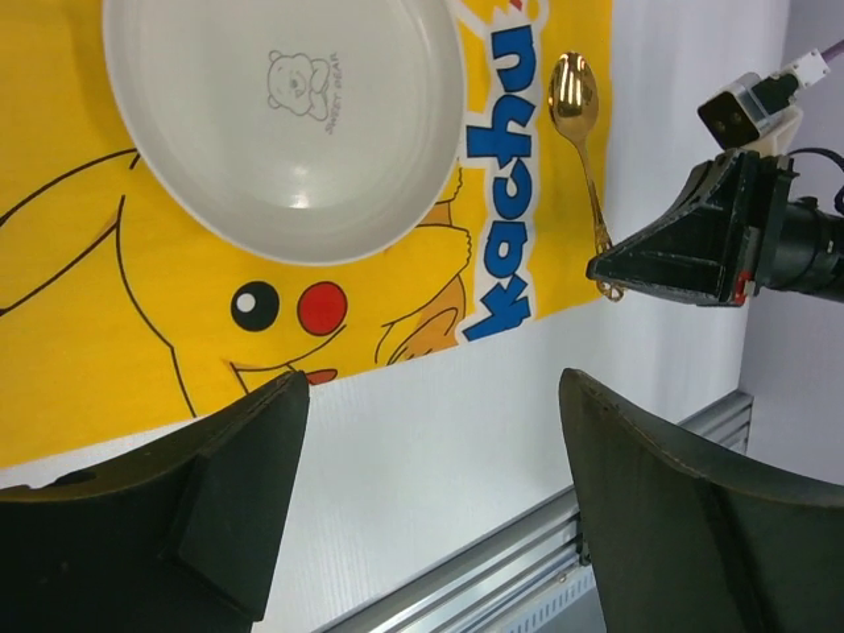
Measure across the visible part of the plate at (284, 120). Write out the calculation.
True size: about 18.9 cm
Edge pixels: (128, 132), (460, 132)
Size in pixels = 460 - 128 = 332 px
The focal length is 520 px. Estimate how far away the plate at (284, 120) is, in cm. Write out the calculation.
Depth = focal length * true size / size in pixels = 520 * 18.9 / 332 = 29.6 cm
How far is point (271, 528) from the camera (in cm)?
11.6
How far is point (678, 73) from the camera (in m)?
0.50
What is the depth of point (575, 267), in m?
0.47
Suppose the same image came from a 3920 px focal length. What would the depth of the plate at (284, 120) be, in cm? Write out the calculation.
Depth = focal length * true size / size in pixels = 3920 * 18.9 / 332 = 223.2 cm
